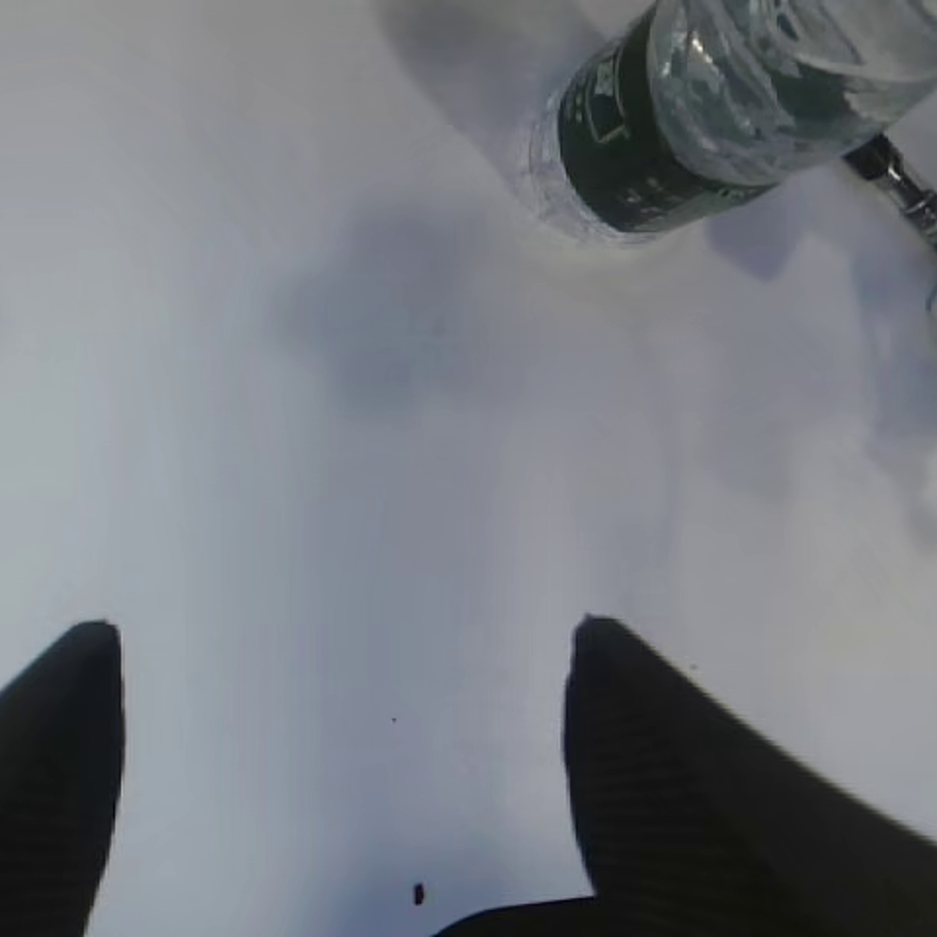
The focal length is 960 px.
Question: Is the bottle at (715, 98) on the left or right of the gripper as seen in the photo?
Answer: Right

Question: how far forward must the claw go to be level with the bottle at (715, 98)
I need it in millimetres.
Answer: 134 millimetres

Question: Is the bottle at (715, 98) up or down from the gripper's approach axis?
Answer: Up

